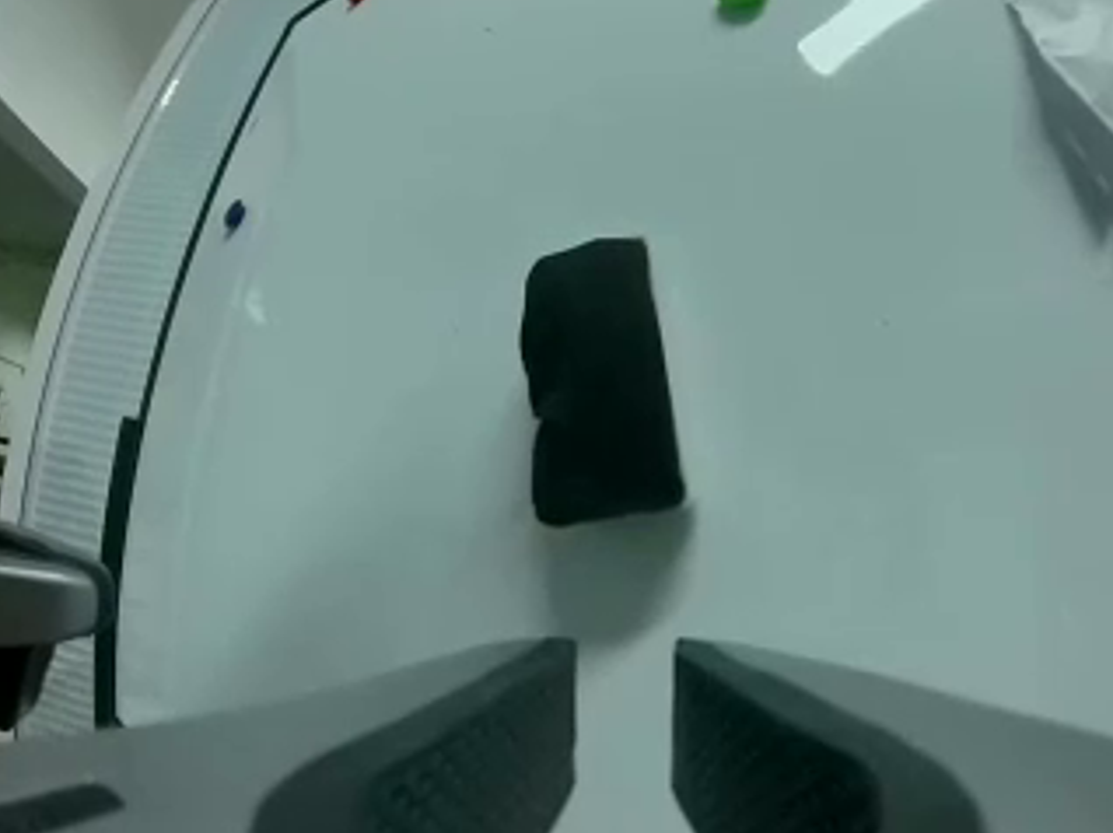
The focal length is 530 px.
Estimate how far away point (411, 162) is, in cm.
34.8
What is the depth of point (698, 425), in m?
0.21
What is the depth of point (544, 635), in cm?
20.9
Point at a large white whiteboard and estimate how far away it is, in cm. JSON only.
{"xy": [1062, 551], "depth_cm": 14.1}
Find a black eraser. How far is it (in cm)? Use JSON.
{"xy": [603, 456], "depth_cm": 17.7}
